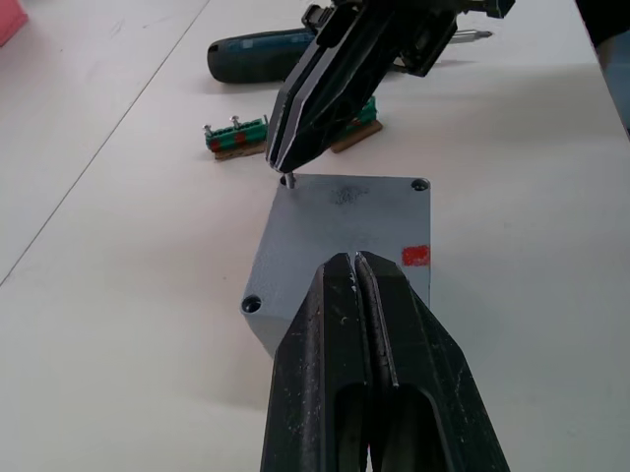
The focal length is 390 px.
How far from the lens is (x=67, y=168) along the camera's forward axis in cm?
30.5

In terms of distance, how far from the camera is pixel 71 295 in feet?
0.778

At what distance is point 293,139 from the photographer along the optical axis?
159 millimetres

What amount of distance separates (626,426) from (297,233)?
6.00 inches

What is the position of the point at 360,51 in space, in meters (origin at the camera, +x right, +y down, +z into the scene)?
(0.017, -0.069, 0.146)

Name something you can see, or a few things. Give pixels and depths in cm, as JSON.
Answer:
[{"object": "lid", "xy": [345, 235], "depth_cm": 15.8}, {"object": "electric screwdriver", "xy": [258, 55], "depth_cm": 31.4}]

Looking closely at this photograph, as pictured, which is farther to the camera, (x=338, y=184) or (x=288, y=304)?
(x=338, y=184)

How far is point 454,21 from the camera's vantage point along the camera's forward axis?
0.148 m

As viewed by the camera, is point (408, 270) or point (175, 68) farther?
point (175, 68)

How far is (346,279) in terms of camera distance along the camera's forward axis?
0.076 m

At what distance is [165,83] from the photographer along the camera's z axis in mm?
358

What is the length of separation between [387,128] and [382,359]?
24.5cm

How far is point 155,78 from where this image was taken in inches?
14.38

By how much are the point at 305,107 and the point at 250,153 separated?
13.7cm

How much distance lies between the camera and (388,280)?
7.5 cm

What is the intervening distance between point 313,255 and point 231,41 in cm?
24.6

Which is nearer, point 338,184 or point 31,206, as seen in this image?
point 338,184

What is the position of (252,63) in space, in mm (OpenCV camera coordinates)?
(-51, -141, 317)
